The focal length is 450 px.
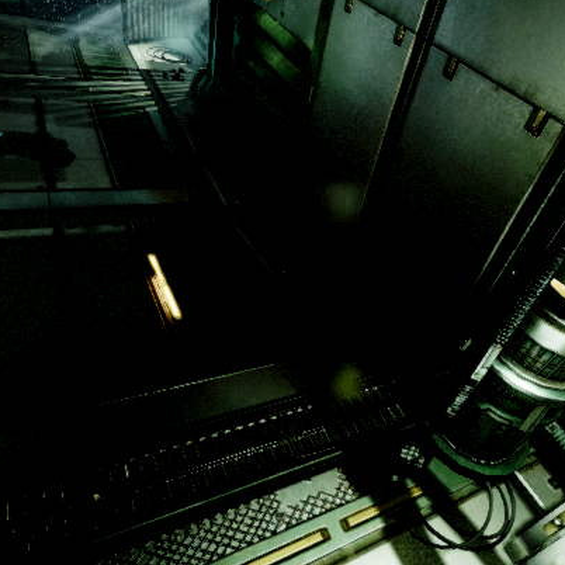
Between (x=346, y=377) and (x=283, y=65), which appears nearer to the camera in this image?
(x=346, y=377)

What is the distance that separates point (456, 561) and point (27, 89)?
8.68 meters

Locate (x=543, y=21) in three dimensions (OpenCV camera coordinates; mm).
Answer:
(1735, -1719, 2845)

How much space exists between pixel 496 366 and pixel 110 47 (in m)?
10.4

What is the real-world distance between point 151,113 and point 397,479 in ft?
23.7

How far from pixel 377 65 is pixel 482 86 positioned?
4.78 ft

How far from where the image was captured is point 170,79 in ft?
31.0

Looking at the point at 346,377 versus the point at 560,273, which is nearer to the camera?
the point at 560,273

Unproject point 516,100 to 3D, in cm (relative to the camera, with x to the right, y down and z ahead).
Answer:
(169, -130, 309)

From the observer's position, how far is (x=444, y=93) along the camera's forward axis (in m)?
3.72

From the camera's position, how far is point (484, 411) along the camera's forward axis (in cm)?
267

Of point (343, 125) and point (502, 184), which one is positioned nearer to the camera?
point (502, 184)

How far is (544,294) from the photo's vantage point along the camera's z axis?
7.17 feet

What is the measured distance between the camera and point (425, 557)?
254 centimetres

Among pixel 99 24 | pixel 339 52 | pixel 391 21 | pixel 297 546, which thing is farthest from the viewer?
pixel 99 24

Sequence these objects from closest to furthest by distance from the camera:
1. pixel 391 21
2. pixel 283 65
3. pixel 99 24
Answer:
pixel 391 21, pixel 283 65, pixel 99 24

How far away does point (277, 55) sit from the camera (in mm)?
6893

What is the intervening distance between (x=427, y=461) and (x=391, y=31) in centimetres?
384

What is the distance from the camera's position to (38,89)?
797 cm

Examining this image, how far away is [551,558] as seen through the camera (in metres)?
2.27

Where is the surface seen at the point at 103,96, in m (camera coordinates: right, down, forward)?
(-2.90, -3.09, 8.25)

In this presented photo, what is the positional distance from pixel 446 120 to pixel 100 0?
11652mm

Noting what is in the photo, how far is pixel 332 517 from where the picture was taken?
8.59ft
